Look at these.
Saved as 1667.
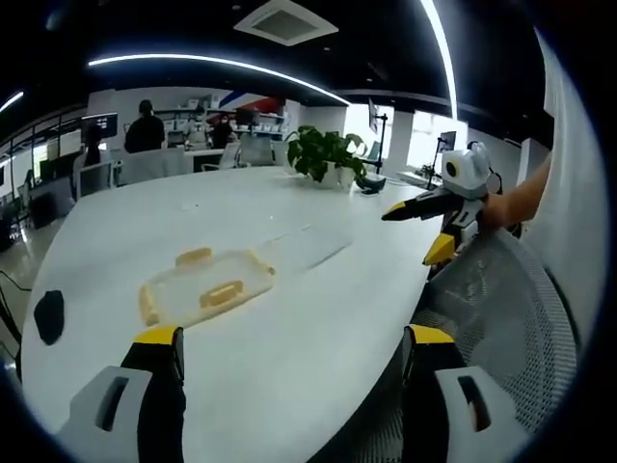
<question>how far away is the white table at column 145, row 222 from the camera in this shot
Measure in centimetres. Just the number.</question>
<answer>41.1</answer>
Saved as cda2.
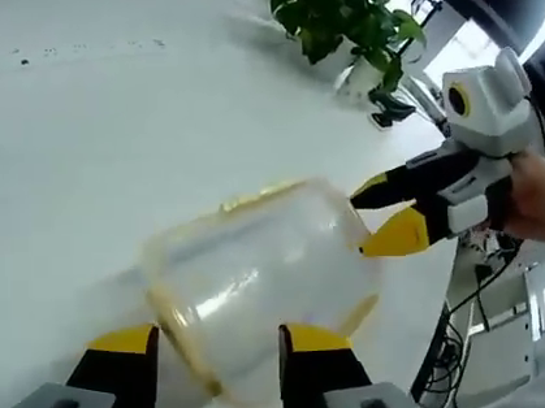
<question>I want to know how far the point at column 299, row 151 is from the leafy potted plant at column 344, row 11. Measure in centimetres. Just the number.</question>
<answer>33.4</answer>
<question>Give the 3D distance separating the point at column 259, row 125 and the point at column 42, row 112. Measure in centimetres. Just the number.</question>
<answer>26.5</answer>
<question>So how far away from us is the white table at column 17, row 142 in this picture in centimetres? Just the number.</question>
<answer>16.1</answer>
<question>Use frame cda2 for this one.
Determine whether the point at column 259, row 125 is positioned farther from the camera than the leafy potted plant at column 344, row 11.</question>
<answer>nope</answer>
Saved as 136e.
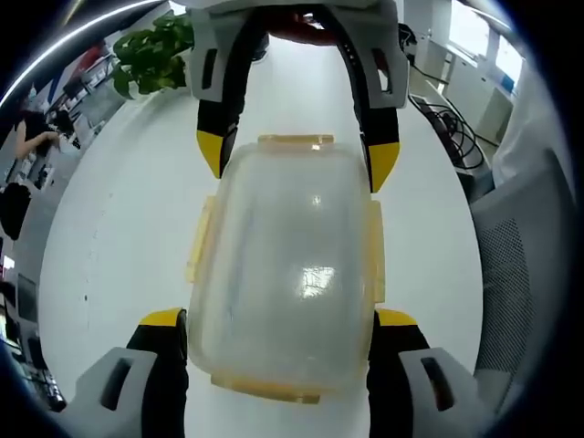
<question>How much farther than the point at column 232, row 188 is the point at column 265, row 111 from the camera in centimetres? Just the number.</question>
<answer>12.8</answer>
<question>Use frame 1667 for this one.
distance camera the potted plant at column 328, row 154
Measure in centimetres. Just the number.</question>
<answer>83.1</answer>
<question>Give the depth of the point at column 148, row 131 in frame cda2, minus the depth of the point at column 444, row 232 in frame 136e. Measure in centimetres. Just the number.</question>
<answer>8.5</answer>
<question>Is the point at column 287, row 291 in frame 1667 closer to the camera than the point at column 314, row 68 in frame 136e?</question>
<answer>yep</answer>
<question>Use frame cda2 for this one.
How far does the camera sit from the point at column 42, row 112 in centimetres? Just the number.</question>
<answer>18.8</answer>
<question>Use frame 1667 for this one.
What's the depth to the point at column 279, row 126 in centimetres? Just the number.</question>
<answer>555.9</answer>
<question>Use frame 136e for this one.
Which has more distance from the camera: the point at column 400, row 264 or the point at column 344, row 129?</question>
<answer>point at column 344, row 129</answer>
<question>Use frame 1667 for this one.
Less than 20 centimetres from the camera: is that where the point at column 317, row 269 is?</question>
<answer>nope</answer>
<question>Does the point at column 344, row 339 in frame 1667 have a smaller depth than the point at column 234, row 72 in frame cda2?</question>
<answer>yep</answer>
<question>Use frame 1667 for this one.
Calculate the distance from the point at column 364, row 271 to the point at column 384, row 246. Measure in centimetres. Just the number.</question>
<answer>13.2</answer>
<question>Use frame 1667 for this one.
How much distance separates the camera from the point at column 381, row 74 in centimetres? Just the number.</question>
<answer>366.1</answer>
